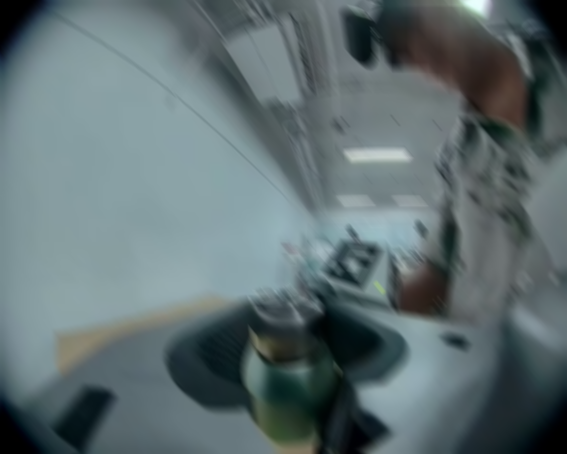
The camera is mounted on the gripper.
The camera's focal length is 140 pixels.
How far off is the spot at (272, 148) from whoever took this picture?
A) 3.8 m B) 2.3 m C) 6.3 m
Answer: B)
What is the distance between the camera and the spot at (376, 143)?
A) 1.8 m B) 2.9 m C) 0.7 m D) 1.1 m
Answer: B)
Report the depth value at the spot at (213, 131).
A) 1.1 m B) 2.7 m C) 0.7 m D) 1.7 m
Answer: A)
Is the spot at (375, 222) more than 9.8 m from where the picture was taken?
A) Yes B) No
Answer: B)
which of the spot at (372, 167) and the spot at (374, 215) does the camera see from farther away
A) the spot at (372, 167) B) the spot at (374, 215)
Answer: B)
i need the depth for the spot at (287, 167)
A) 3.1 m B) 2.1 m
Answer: A)
